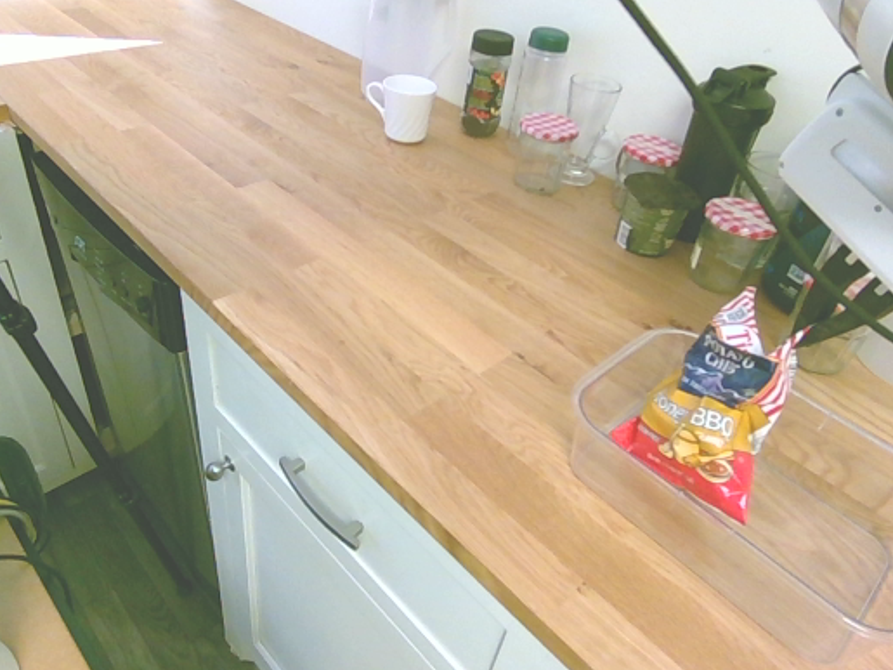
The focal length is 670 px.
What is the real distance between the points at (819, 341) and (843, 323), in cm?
2.5
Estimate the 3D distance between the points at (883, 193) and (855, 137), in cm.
3.9
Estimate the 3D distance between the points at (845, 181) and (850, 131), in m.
0.032
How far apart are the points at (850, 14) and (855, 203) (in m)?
0.166
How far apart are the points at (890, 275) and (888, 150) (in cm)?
7.8
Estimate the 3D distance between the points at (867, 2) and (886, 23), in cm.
1.8
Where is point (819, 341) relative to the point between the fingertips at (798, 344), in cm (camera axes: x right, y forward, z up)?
-0.2, -3.0, 0.4
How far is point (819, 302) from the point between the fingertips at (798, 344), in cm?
4.9
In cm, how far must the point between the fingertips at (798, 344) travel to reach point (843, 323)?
5.4
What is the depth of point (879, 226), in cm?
42.3
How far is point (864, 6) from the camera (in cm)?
29.9
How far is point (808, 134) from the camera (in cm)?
45.5
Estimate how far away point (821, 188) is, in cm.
45.5
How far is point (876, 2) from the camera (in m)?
0.291
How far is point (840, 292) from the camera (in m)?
0.465
